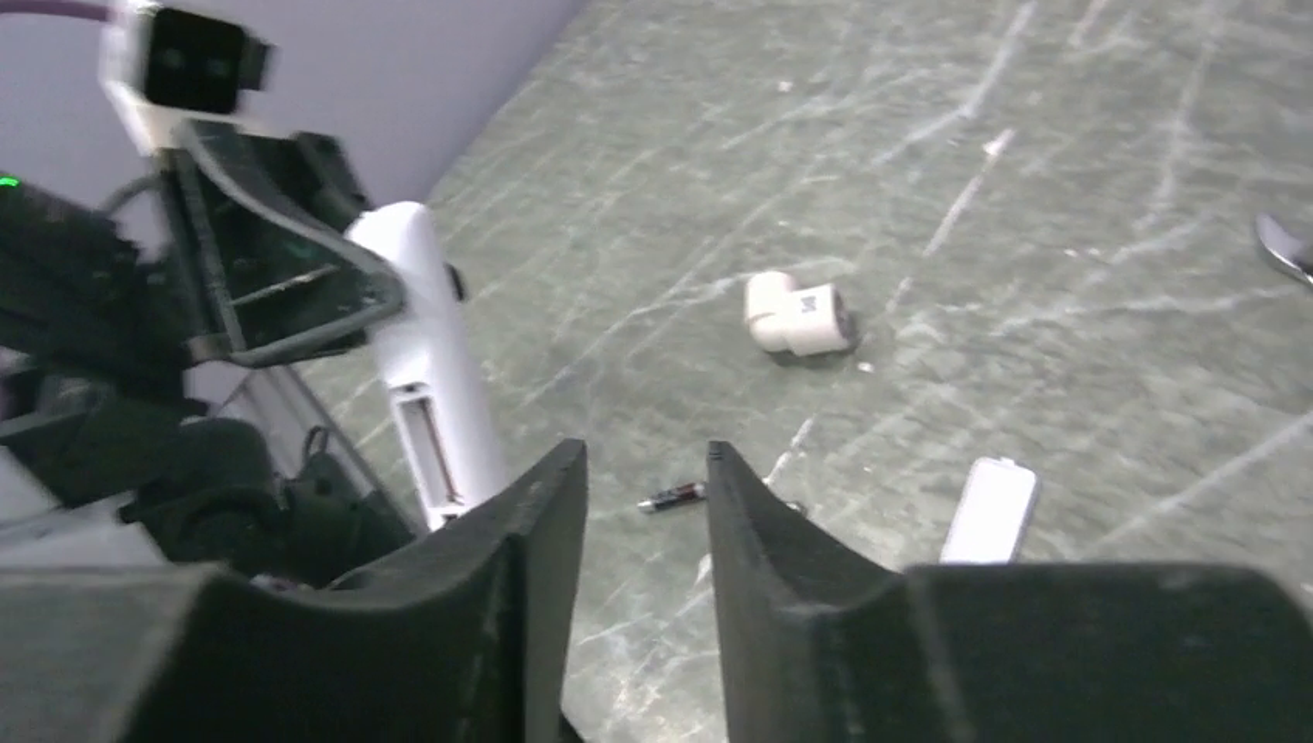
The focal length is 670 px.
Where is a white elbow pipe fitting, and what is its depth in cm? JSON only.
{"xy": [795, 318], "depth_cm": 37.3}
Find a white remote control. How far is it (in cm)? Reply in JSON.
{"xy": [1001, 491], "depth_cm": 31.5}
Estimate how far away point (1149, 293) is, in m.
0.33
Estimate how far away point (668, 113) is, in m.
0.57
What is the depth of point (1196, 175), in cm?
34.1
